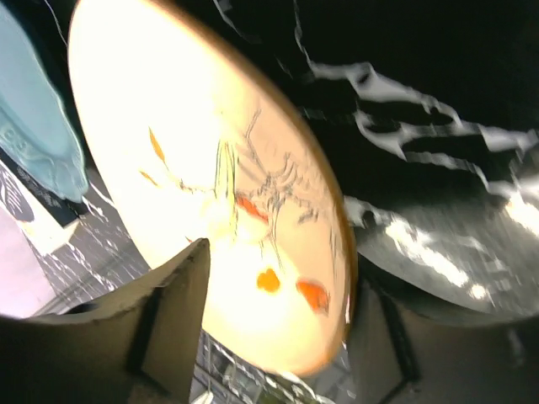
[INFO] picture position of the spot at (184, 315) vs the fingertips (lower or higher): lower
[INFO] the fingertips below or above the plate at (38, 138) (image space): below
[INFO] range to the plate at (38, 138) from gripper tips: 0.276 m
